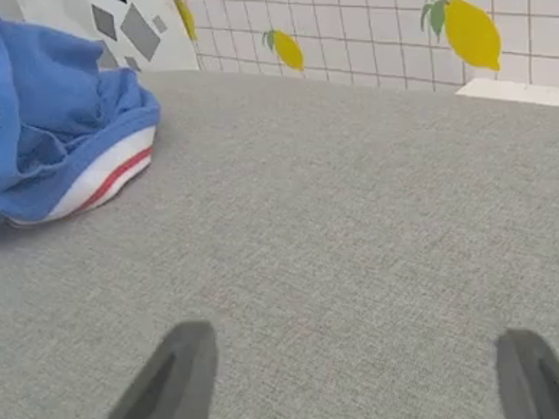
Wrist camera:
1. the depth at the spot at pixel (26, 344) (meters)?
Close to 0.287 m.
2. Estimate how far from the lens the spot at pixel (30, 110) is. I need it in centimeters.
Maybe 37.1 cm.
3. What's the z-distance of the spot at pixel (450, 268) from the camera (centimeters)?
Somewhere near 26.7 cm.
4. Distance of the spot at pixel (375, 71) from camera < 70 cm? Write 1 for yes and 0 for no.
0
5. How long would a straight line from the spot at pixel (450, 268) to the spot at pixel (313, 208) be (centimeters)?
roughly 8.2 cm
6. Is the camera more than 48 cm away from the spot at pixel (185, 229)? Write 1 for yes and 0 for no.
0
